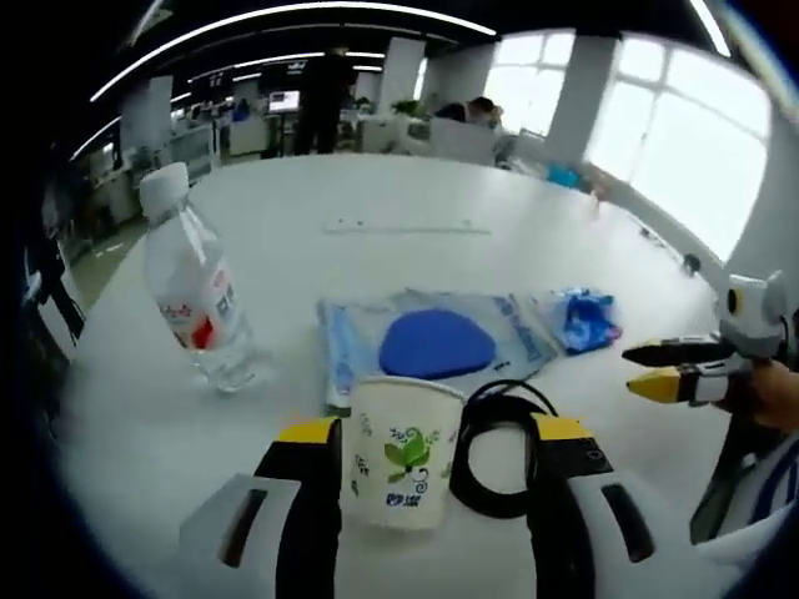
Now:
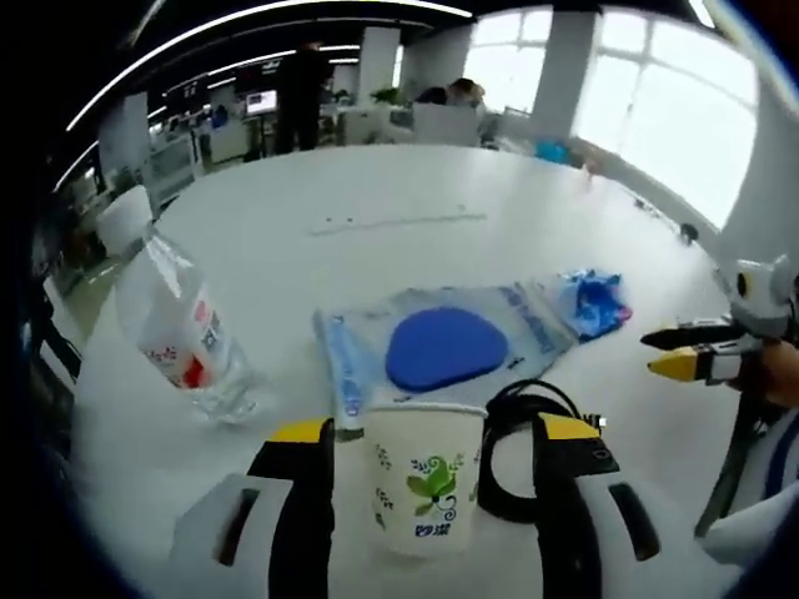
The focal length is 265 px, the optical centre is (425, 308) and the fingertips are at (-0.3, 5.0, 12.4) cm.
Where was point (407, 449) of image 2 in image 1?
[387, 419]
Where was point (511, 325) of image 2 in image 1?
[500, 331]
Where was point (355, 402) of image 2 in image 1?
[347, 383]
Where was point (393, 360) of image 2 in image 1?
[387, 351]
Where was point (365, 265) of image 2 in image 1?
[370, 265]
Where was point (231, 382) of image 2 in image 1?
[236, 349]
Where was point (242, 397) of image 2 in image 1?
[243, 367]
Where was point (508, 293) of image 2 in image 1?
[502, 303]
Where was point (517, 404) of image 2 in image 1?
[499, 403]
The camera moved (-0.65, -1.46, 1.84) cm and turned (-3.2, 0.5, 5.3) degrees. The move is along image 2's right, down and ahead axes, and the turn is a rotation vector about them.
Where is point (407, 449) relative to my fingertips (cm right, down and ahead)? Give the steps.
In image 1: (387, 419)
Lens distortion: too large to triangulate
Estimated depth ≈ 10.8 cm
Right of the camera ≈ -0.8 cm
Down from the camera ≈ 6.4 cm
Offset = (right, down, depth) − fingertips = (-0.8, 6.4, 10.8) − (-0.3, 5.0, 12.4) = (-0.5, 1.4, -1.6) cm
Would closing now pinch that exact spot? maybe
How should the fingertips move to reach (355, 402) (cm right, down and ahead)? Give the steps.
In image 1: (347, 383)
Lens distortion: small
With the camera's turn undone = (347, 383) rotated by (3.2, -0.5, -5.3) degrees = (352, 374)
Disparity in y = 374 − 402 = -28 px
Pixels from centre = 374 − 308 = 66 px
Depth = (focal length × move down − pixels from centre × move ahead) ÷ disparity = (265 × (-1.46) − 66 × 1.84) ÷ (-28) = (-386.9 − 121.44) ÷ (-28) = -508.34 ÷ (-28) = 18.2 cm
Right of the camera ≈ -5.2 cm
Down from the camera ≈ 6.9 cm
Offset = (right, down, depth) − fingertips = (-5.2, 6.9, 18.2) − (-0.3, 5.0, 12.4) = (-4.9, 1.9, 5.8) cm
Would closing now pinch that exact spot? no
